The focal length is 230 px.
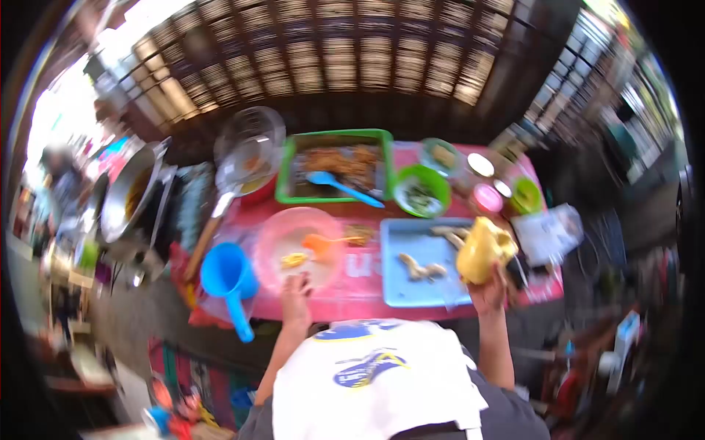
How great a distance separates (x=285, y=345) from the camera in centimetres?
35.8

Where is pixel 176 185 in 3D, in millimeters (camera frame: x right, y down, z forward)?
(-674, -146, 675)

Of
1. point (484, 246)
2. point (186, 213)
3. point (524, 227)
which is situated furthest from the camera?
point (186, 213)

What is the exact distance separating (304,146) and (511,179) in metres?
0.755

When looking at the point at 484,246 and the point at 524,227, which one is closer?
the point at 484,246

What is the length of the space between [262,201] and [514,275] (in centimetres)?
80.9

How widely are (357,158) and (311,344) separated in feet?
1.984

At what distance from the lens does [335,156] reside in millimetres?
734

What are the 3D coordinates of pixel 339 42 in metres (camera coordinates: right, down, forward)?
(-0.047, -0.765, 0.728)

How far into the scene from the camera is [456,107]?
0.966 m

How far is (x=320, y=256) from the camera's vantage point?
582 mm

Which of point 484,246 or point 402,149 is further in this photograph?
point 402,149

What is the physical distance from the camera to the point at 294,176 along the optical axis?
719mm

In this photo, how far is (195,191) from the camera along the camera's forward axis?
2.435 ft

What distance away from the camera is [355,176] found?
681mm

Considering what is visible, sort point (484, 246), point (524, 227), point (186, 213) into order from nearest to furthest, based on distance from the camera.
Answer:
point (484, 246) → point (524, 227) → point (186, 213)

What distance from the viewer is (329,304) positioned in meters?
0.555

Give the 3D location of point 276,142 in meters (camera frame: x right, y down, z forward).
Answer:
(-0.218, -0.238, 0.613)

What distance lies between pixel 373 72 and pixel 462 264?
0.945 metres

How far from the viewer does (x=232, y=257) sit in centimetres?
51.6

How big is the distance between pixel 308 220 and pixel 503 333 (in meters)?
0.515

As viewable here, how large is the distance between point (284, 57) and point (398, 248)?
94.0 centimetres
